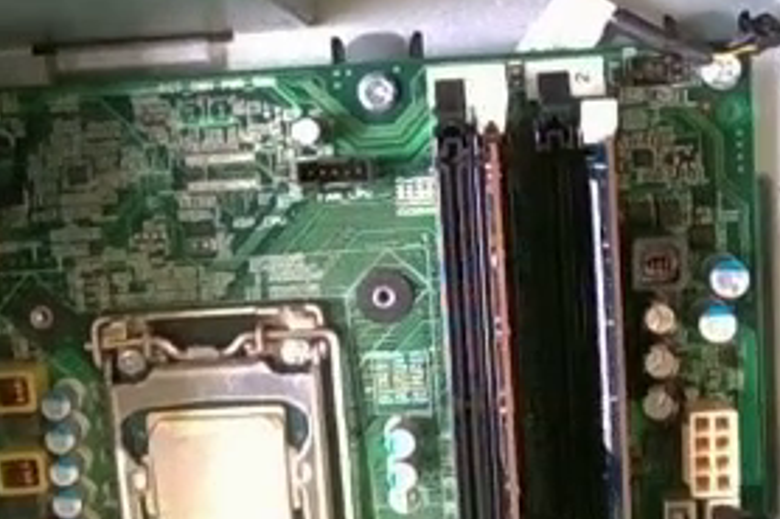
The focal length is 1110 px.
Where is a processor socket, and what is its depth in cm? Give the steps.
Position in the image: (225, 394)
Edges: (122, 469), (345, 448)
Span in the image = √((345 - 122)² + (469 - 448)²) = 224 px
Real span ≈ 4.9 cm
Depth = focal length × real span / span in the image = 1110 × 4.9 / 224 = 24.3 cm
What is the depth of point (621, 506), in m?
0.220
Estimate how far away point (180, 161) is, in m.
0.237
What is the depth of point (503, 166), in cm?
22.4
